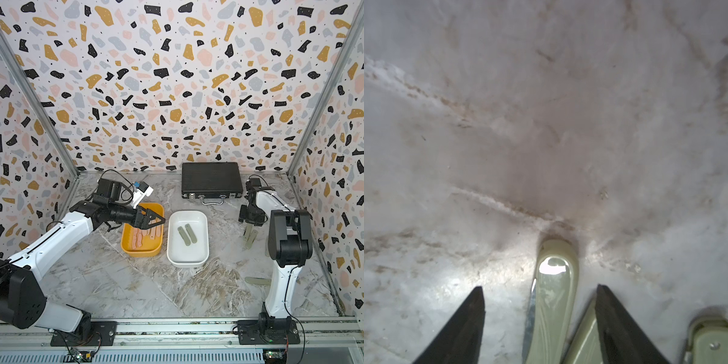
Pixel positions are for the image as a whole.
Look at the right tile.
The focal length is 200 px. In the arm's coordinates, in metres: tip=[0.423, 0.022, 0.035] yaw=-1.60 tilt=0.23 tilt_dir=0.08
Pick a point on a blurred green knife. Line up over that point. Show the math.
Blurred green knife: pixel (553, 284)
Where the gripper would land: (543, 284)
Offset right in the image ≈ 0.005 m
Offset up in the image ≈ -0.001 m
Image right, in the arm's axes = (cos(yaw), sin(yaw)) = (cos(-1.60), sin(-1.60)) = (-0.029, -1.000)
Image up, in the arm's axes = (-sin(yaw), cos(yaw)) = (1.000, -0.029)
Move = offset right × image right + offset up × image up = 0.005 × (-0.029, -1.000) + (-0.001) × (1.000, -0.029) = (-0.001, -0.005) m
Target = tip + move = (0.423, 0.022) + (-0.001, -0.005) = (0.422, 0.017) m
Distance to move = √((-0.001)² + (-0.005)²) = 0.005 m
Lined up to begin with (within 0.02 m)? 0.005 < 0.02, so yes
